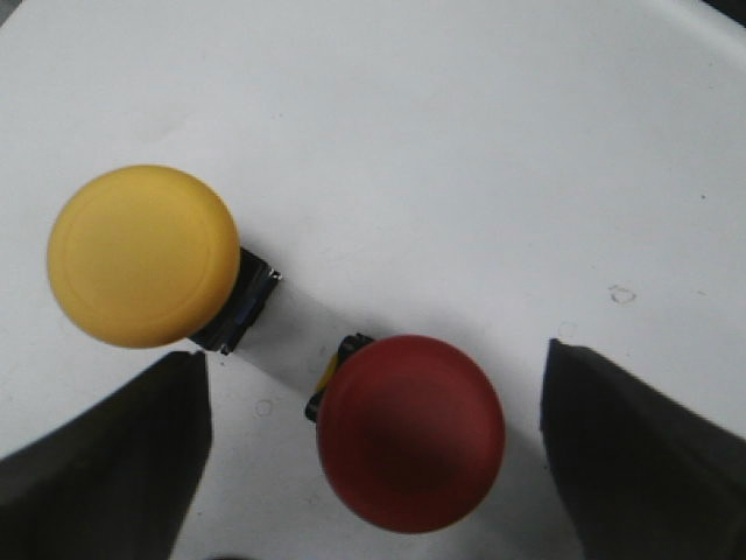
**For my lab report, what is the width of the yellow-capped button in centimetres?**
3.8 centimeters

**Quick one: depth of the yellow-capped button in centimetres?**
11.8 centimeters

